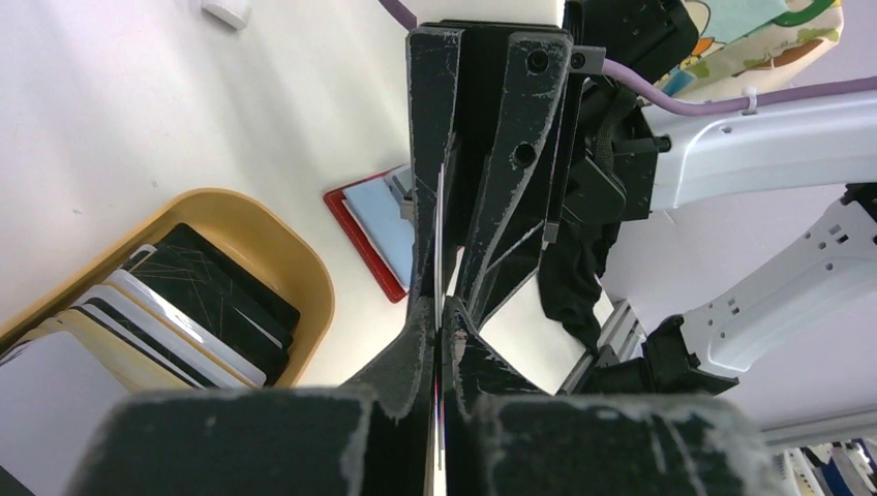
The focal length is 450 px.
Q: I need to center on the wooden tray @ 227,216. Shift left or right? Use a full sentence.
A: The lateral correction needed for the wooden tray @ 227,216 is to the left.
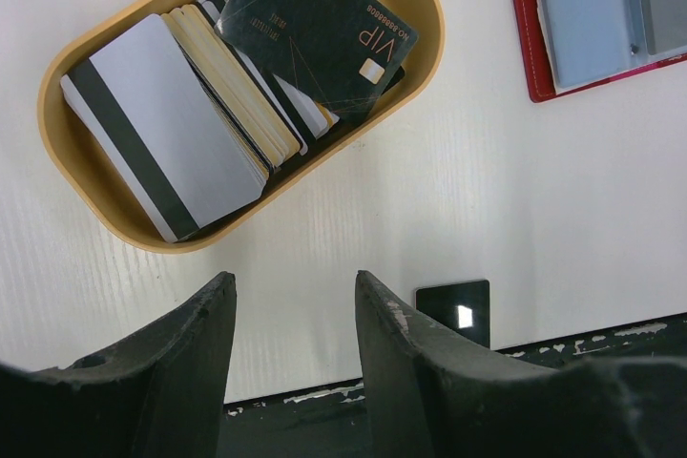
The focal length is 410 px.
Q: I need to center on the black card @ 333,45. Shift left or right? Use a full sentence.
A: The lateral correction needed for the black card @ 333,45 is to the right.
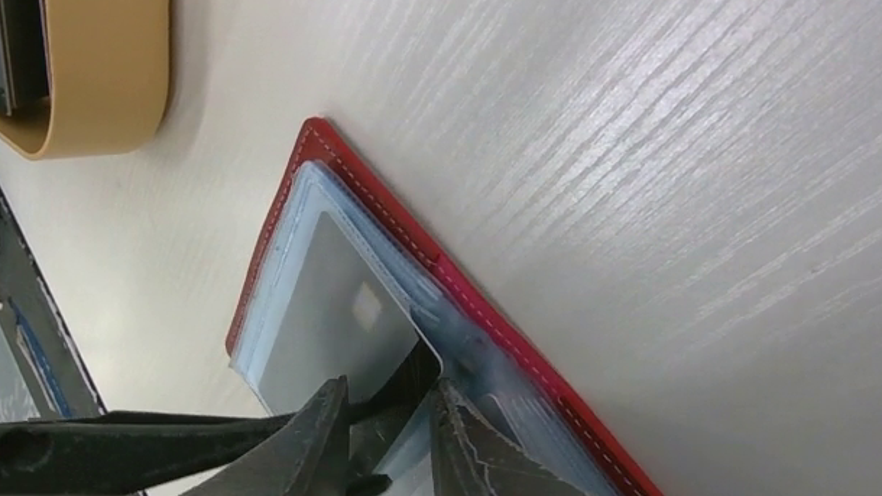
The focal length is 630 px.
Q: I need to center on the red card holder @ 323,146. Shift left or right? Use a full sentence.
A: The lateral correction needed for the red card holder @ 323,146 is to the left.
